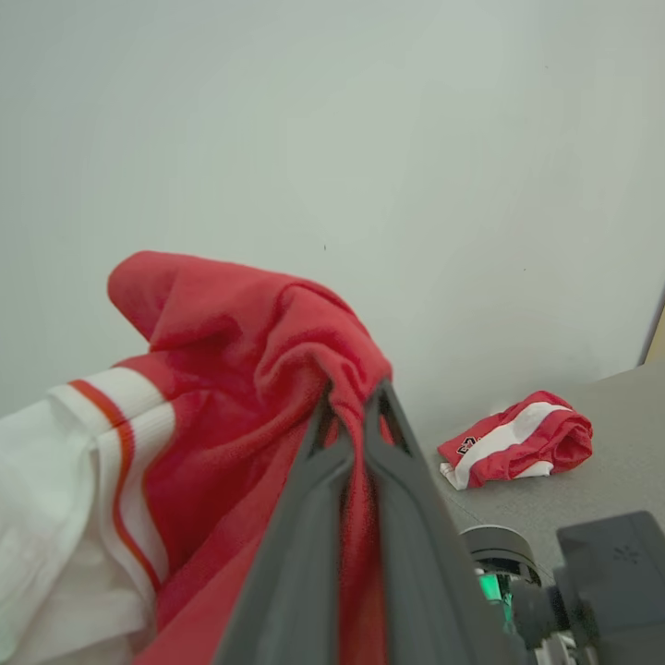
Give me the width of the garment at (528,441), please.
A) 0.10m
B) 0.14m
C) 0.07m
A
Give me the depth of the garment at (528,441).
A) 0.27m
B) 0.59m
B
